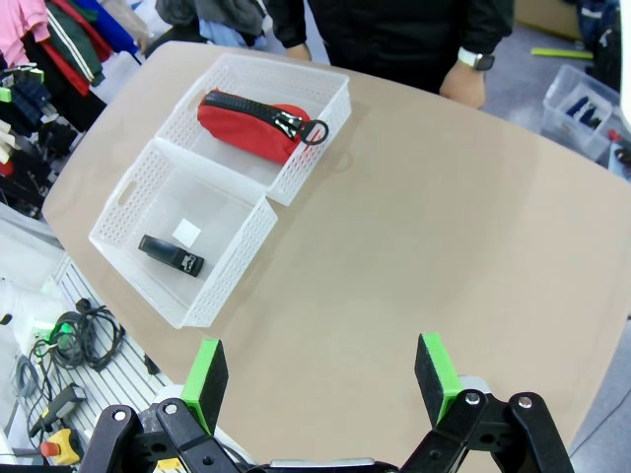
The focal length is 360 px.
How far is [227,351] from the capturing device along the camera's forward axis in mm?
477

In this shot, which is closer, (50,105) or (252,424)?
(252,424)

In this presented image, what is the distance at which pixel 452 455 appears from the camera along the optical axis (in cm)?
7.7

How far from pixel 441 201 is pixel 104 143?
788mm

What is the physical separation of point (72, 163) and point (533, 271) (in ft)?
3.430

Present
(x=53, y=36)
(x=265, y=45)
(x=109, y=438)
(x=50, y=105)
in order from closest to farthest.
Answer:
(x=109, y=438) < (x=53, y=36) < (x=50, y=105) < (x=265, y=45)

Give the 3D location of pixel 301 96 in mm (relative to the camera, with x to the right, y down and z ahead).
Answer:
(-26, -254, 585)

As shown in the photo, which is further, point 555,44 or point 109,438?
point 555,44

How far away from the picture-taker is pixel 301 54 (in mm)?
748

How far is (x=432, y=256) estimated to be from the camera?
0.439 meters

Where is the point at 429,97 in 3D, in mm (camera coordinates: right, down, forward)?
(182, -234, 524)

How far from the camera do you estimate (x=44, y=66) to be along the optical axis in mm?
1248

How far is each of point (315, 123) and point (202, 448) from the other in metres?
0.445

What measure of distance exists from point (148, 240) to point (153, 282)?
6.9 cm

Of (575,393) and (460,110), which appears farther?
(460,110)

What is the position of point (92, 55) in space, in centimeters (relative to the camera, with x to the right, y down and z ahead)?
(-112.7, -94.3, 137.9)

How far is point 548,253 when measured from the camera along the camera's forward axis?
1.281ft

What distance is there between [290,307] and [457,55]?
1.704ft

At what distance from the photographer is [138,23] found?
8.807ft

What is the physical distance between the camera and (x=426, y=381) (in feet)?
0.386

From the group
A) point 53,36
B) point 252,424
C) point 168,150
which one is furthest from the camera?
point 53,36

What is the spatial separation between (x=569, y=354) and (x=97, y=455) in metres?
0.459

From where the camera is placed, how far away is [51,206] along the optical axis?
0.761m
